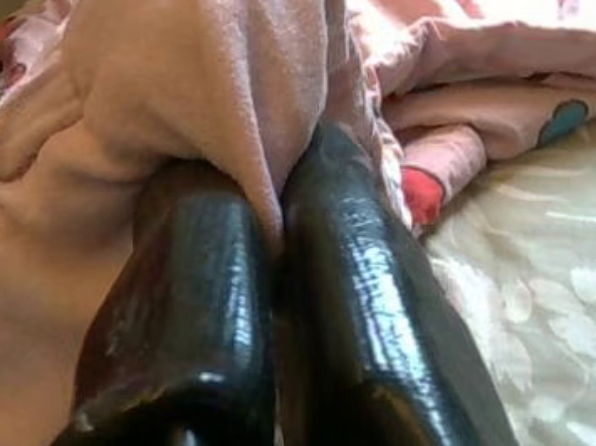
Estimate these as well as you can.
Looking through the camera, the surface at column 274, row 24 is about eight centimetres away.
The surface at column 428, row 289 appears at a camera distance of seven centimetres.
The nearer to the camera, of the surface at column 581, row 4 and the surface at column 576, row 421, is the surface at column 576, row 421.
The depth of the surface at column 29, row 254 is eleven centimetres.
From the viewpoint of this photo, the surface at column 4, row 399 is twelve centimetres away.
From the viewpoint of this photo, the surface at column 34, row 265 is eleven centimetres away.
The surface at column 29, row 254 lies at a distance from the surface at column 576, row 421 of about thirty-seven centimetres.
